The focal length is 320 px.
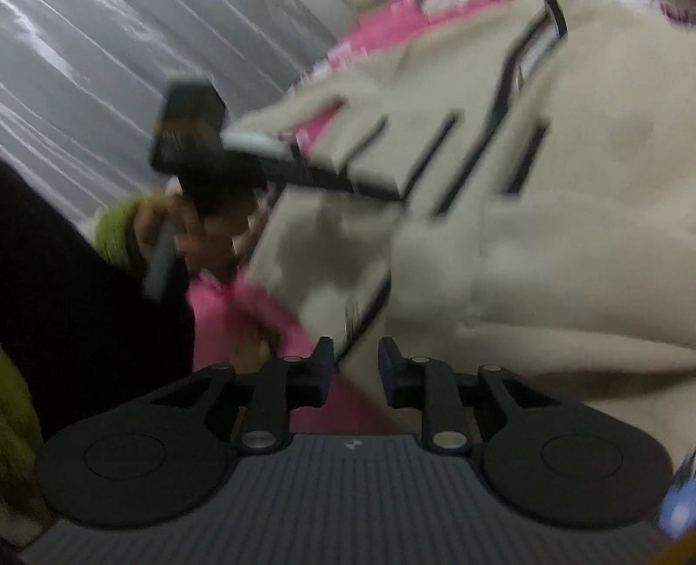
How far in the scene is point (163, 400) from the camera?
0.223 feet

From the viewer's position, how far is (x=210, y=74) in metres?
1.132

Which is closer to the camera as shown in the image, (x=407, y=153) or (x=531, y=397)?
(x=531, y=397)

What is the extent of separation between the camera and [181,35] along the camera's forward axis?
0.960 metres

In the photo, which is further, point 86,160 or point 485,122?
point 86,160

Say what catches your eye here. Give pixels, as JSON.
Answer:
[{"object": "dark sleeve", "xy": [78, 304]}]

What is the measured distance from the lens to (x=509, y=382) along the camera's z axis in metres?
0.081

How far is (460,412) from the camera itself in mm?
69

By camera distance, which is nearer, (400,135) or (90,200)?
(400,135)

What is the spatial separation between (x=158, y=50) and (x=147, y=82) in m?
0.156

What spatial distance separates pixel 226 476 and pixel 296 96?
79.0cm

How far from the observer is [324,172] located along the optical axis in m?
0.221

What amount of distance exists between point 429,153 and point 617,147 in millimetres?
185

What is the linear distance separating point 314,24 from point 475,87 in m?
1.459

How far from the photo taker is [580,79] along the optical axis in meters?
0.219

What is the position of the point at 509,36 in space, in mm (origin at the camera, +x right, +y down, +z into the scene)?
(209, -324, 307)

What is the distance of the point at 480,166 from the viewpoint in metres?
0.251

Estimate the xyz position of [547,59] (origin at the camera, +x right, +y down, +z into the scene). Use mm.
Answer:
(232, -261, 268)
